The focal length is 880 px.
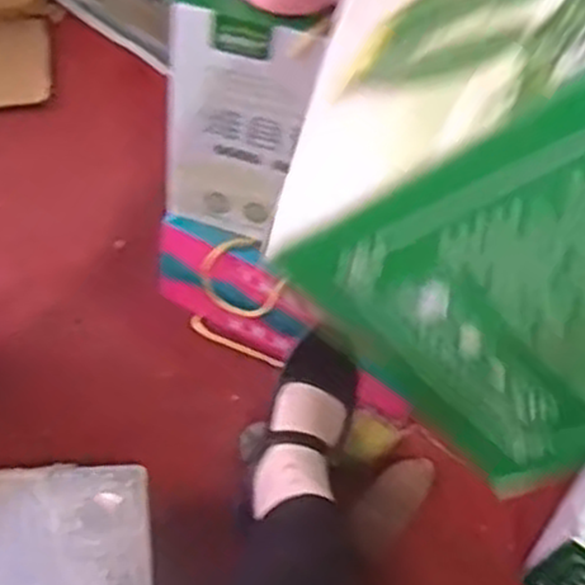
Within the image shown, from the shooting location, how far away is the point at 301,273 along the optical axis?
29.0 cm

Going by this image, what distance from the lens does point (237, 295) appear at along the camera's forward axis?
3.294 feet

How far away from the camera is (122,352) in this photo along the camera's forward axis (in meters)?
1.111

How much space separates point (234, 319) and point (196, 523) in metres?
0.278

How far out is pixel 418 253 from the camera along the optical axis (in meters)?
0.278

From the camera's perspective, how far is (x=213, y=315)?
42.65 inches

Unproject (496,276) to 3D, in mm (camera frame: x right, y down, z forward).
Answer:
(59, -4, 274)

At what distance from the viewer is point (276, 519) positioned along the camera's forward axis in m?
0.757

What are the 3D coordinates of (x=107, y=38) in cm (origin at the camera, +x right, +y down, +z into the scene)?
(-28.9, -38.9, 139.8)

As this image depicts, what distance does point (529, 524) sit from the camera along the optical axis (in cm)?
102.3

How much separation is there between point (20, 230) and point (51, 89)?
24.8 cm

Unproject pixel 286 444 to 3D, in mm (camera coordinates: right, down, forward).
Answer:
(-7, 152, 879)

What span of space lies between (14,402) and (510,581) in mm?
590

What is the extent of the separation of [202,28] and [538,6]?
58.0 centimetres

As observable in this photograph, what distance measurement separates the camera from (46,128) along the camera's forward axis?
1276 mm

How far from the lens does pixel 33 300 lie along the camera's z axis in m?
1.137

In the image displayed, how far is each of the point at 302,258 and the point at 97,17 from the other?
1.238 m

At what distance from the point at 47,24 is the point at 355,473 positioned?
2.828 feet
